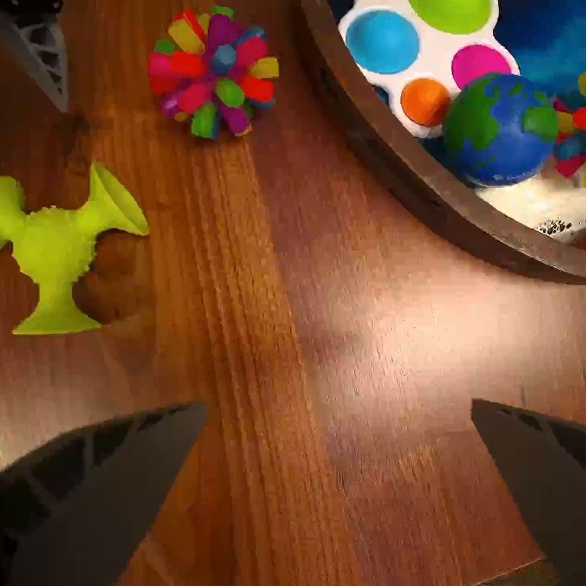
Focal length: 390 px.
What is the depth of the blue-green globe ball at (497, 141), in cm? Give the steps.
Physical size ≈ 6.0 cm
Edges: (494, 72), (500, 185)
Size in the image = √((500 − 494)² + (185 − 72)²) = 113 px
Depth = focal length × physical size ÷ size in the image = 390 × 6.0 ÷ 113 = 20.7 cm
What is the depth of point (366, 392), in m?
0.258
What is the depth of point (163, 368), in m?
0.248
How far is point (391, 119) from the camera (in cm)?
21.1
